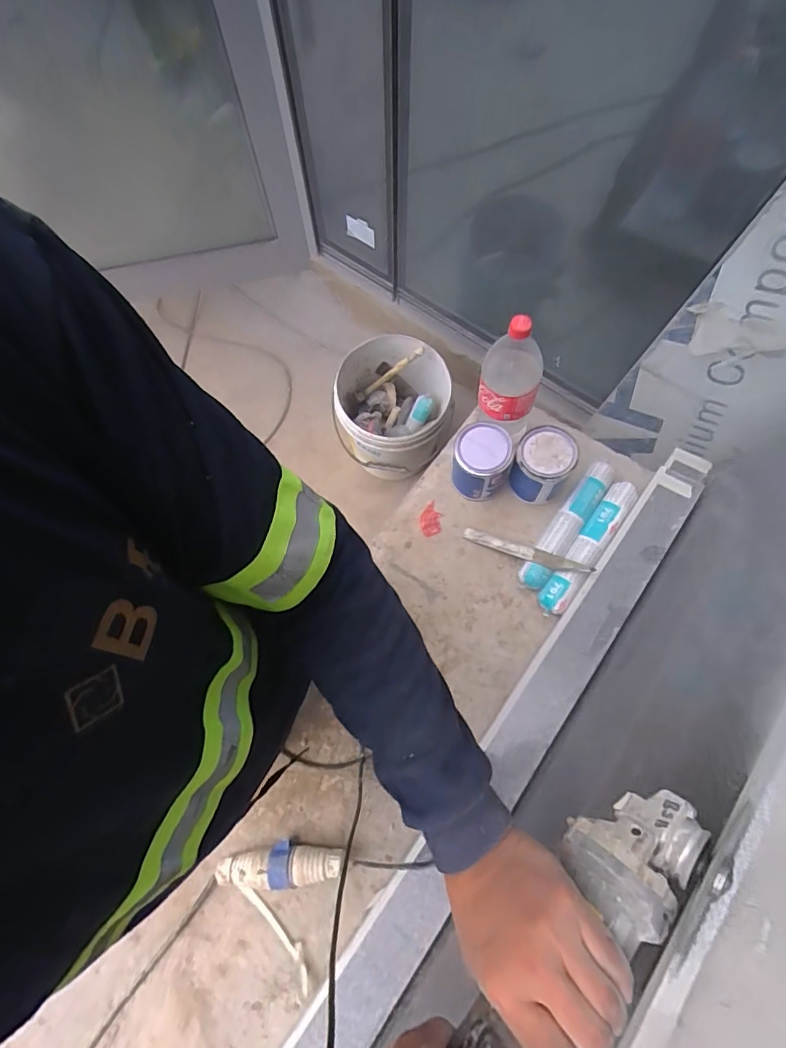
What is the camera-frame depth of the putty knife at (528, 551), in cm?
83.3
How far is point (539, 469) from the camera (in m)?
0.79
